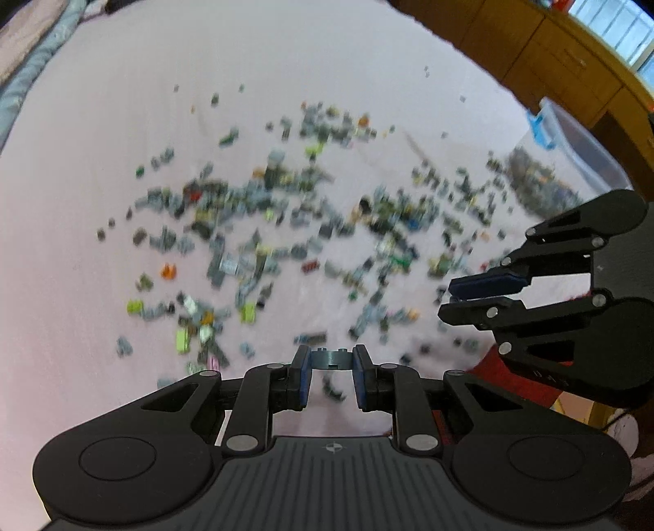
(1) In this image, which is closer: the grey brick seen at 330,356 or point 491,304?
A) the grey brick seen at 330,356
B) point 491,304
Solution: A) the grey brick seen at 330,356
(2) Which one's further back, point 550,71 or the pink blanket seen at 123,123?
A) the pink blanket seen at 123,123
B) point 550,71
Solution: B) point 550,71
(3) Which one is closer up, point 363,227 or point 354,130?
A) point 363,227
B) point 354,130
Solution: A) point 363,227
(4) how far away is point 194,269 from the camera in this shot
A) 26.5 cm
B) 13.4 cm
Solution: A) 26.5 cm
(5) What depth would a depth sensor at the camera report for point 124,66?
A) 8.3 cm
B) 85.4 cm
C) 18.1 cm
D) 39.3 cm
Solution: D) 39.3 cm
